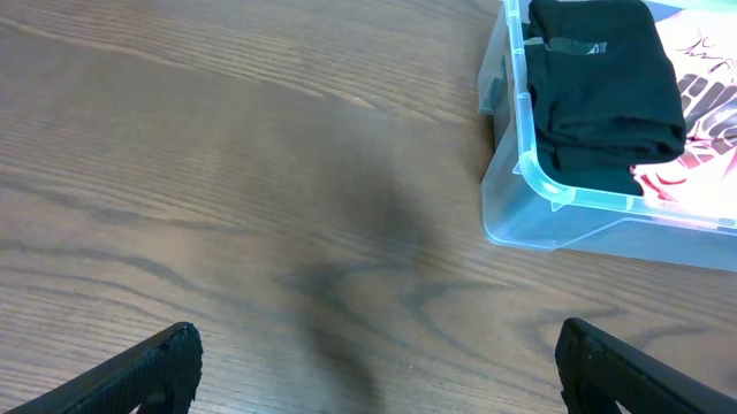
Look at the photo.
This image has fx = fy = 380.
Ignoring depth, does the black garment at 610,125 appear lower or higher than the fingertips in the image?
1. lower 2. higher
2
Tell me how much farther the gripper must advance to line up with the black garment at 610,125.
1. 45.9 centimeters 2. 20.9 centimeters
2
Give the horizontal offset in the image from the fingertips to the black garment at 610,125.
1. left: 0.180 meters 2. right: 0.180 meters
2
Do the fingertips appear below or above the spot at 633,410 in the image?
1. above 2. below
1
